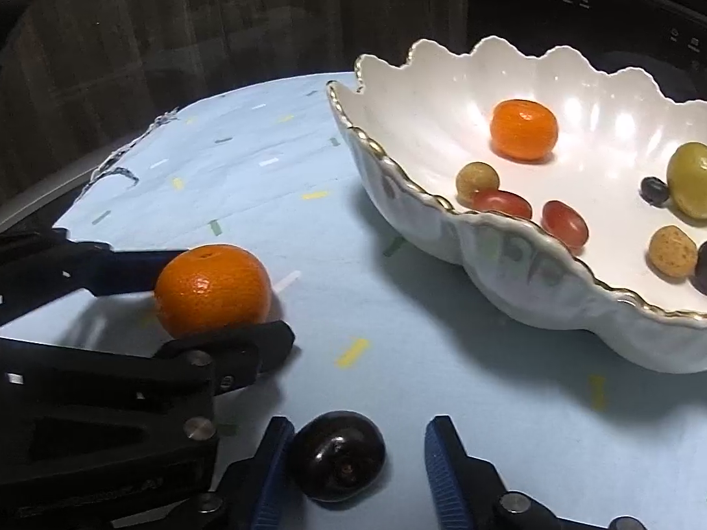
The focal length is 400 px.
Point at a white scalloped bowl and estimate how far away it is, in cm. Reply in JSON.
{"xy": [580, 294], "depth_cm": 8.9}
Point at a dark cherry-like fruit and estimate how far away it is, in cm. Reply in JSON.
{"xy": [335, 456], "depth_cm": 10.4}
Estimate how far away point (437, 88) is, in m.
0.234
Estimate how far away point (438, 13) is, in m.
0.528
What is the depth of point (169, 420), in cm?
8.1
